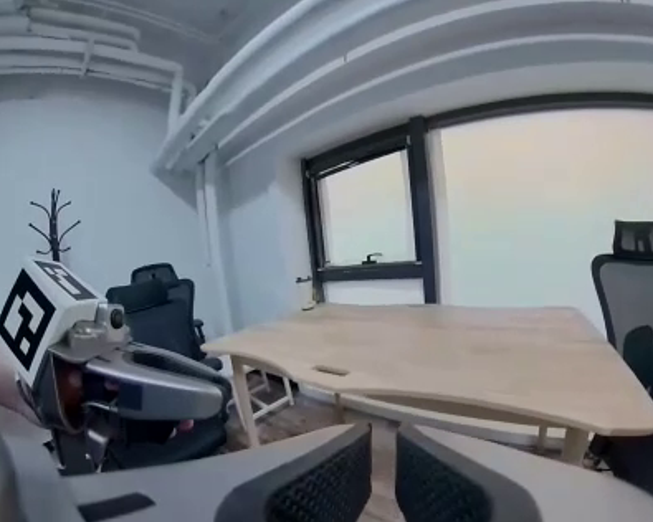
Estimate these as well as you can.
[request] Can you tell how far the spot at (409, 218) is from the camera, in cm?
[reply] 144.2 centimeters
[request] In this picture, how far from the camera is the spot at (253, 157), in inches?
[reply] 73.8 inches
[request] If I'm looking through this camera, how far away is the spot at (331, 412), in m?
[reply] 1.468 meters
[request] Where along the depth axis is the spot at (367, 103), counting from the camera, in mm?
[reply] 1220 millimeters
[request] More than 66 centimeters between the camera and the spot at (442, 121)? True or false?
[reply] true
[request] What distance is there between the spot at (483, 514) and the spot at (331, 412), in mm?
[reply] 1692 millimeters
